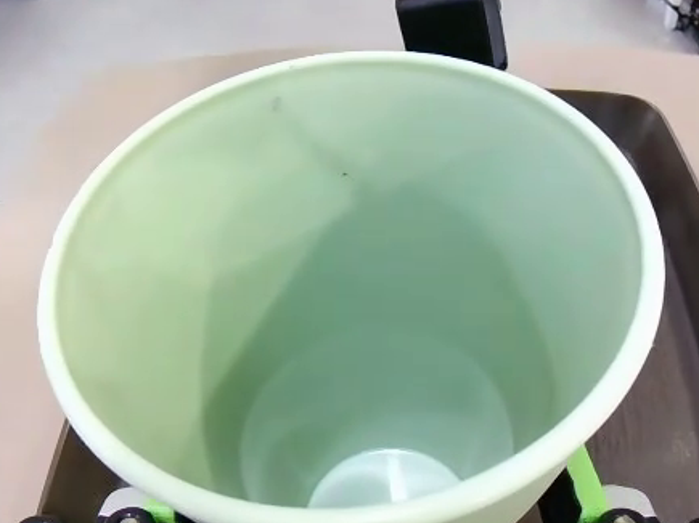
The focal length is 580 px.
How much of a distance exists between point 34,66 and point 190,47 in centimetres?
90.9

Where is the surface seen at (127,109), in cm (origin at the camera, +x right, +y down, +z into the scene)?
(-17.2, -11.7, 41.9)

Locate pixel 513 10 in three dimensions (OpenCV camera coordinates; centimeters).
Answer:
(70.7, -109.7, 230.9)

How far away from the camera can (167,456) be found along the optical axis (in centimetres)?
10.2

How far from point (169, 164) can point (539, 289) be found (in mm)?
79

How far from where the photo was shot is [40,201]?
35.9 cm

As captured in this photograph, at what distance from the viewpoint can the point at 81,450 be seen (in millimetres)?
210

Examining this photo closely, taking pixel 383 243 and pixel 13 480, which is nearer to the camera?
pixel 383 243

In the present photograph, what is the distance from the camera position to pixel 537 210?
11.1 cm

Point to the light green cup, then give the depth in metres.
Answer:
(347, 299), 0.149 metres

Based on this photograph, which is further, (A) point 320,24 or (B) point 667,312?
(A) point 320,24

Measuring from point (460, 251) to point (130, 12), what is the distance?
3.150m

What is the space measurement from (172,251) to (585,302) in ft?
0.263

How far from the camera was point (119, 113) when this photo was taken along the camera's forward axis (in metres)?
0.419

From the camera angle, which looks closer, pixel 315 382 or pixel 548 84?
pixel 315 382

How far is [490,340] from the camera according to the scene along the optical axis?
0.460ft

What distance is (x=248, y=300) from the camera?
13.5 centimetres

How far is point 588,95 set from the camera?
12.30 inches
